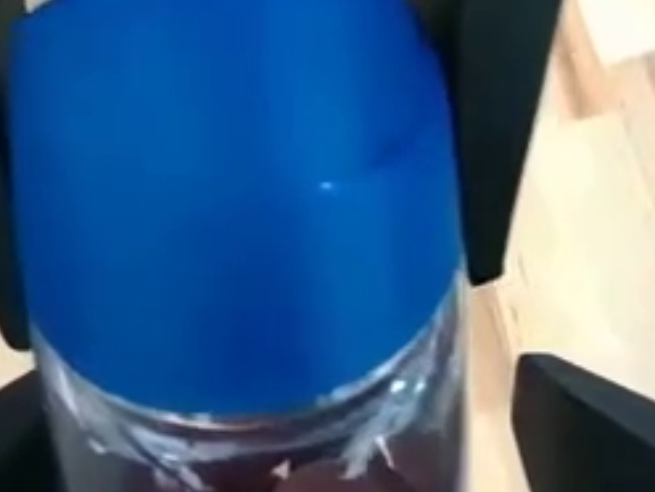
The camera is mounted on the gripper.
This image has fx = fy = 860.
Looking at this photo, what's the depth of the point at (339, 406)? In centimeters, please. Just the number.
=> 6.1
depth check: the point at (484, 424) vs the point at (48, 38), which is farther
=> point at (484, 424)
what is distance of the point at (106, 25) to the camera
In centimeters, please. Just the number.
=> 6.3
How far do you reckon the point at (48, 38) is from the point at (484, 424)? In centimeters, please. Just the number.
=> 40.3
